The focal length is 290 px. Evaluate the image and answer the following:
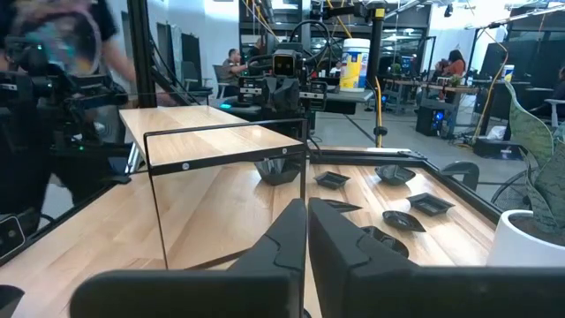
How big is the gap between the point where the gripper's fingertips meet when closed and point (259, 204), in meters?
0.430

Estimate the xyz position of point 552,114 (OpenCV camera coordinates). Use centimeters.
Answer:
(356.2, -61.8, 371.7)

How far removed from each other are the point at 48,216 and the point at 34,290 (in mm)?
170

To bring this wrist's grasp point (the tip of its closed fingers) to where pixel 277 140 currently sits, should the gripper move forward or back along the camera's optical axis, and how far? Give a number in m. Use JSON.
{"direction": "forward", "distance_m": 0.301}

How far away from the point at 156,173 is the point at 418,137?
5.115 metres

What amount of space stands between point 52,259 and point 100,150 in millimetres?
489

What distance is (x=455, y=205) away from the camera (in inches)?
20.76

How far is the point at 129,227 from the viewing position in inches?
17.51

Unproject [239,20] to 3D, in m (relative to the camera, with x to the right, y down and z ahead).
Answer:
(-0.732, -2.517, 5.097)

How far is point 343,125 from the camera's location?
177.79 inches

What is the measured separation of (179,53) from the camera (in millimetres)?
5296

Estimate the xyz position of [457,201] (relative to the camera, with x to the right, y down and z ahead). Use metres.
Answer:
(0.358, 0.081, 0.573)

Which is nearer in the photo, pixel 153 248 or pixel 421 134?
pixel 153 248

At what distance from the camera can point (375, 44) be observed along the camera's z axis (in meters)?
1.292

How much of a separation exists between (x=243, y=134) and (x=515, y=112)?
1.123 ft

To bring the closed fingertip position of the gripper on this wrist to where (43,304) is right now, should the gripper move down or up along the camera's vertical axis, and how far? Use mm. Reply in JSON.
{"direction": "down", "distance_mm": 133}

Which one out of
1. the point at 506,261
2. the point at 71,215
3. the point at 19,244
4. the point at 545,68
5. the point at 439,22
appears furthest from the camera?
the point at 439,22

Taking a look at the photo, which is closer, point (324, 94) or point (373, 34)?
point (324, 94)

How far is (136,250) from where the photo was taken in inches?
15.45

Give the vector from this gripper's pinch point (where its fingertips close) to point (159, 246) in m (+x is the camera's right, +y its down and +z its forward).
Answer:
(-0.181, 0.102, 0.292)

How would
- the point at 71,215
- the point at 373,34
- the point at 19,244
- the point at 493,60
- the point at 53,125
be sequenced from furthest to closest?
the point at 493,60 > the point at 373,34 > the point at 53,125 > the point at 71,215 > the point at 19,244

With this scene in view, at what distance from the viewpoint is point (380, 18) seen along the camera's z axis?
4.192 feet

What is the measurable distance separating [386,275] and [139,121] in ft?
1.770

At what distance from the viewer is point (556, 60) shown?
3.757 m

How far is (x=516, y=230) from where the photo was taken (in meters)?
0.333

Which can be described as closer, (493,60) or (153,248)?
(153,248)

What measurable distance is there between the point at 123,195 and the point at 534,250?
635mm
